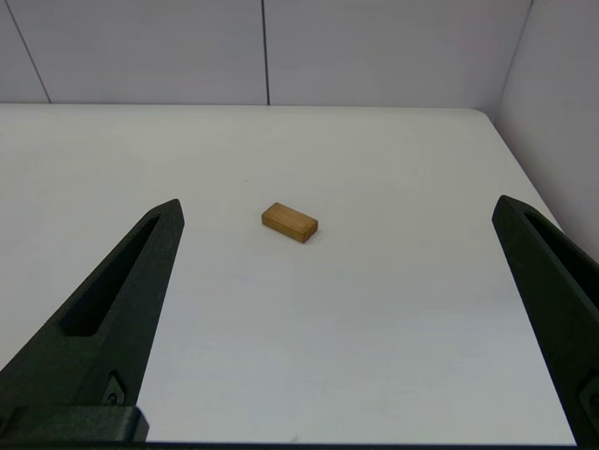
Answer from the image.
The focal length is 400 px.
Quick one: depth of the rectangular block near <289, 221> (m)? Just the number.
0.442
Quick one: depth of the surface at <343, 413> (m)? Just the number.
0.295
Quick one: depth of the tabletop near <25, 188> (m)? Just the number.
0.531
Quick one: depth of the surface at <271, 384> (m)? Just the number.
0.313
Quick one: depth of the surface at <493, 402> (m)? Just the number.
0.300
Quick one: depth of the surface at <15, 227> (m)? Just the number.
0.467
